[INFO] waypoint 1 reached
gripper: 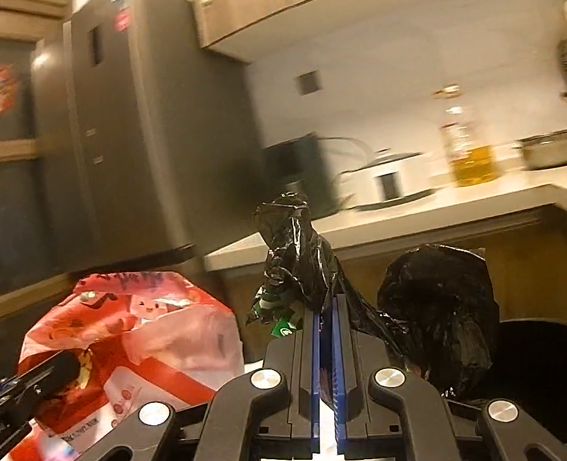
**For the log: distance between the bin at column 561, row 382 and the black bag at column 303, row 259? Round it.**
Approximately 15 inches

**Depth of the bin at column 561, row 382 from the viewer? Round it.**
Approximately 12 inches

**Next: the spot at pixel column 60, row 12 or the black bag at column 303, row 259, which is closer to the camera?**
The black bag at column 303, row 259

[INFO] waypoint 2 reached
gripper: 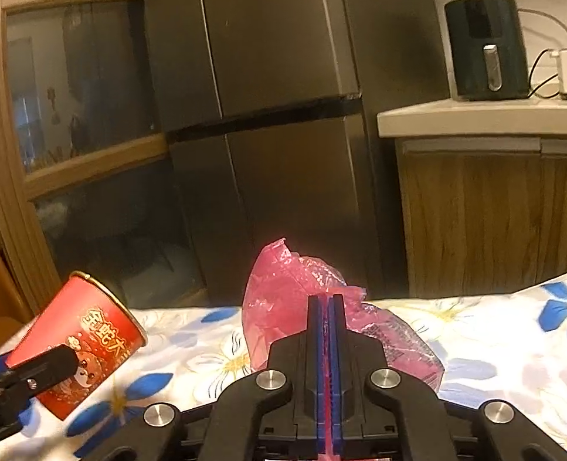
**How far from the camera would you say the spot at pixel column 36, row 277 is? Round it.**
Approximately 35 inches

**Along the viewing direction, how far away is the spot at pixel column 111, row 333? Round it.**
Approximately 8 inches

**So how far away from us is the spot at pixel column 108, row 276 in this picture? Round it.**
Approximately 44 inches

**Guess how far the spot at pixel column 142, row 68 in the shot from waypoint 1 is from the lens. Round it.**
Approximately 38 inches

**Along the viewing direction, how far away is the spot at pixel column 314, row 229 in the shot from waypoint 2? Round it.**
Approximately 32 inches

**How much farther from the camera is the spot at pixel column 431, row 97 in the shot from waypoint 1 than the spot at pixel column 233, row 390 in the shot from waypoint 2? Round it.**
46 inches

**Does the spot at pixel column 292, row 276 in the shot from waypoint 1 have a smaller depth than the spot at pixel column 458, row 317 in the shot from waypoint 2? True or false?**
True

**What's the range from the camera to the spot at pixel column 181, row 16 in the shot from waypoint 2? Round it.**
Approximately 34 inches

